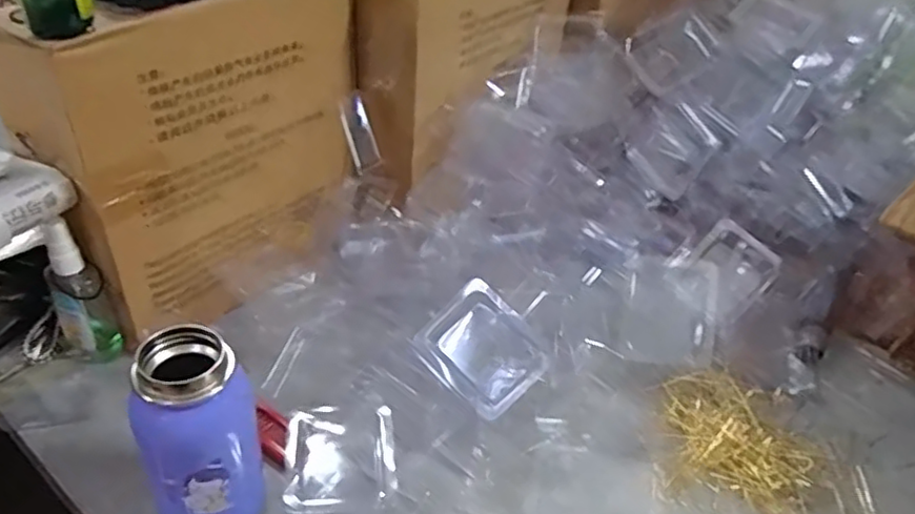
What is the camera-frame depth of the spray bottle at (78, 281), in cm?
55.6
